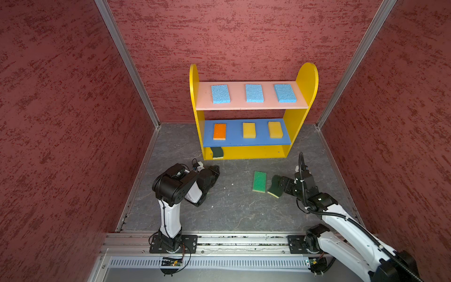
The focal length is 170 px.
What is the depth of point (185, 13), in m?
0.743
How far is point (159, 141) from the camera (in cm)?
115.0
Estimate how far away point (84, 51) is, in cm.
64.8
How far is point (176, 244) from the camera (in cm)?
67.3
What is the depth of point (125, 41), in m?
0.845
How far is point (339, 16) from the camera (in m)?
0.755
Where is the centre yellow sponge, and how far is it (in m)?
(275, 129), 0.984 m
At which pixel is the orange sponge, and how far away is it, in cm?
(220, 129), 98.5 cm
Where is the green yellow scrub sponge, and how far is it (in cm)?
(259, 184), 92.6 cm
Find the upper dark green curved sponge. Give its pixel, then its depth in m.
(276, 189), 0.917 m
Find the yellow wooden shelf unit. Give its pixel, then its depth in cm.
(247, 119), 103.1 cm
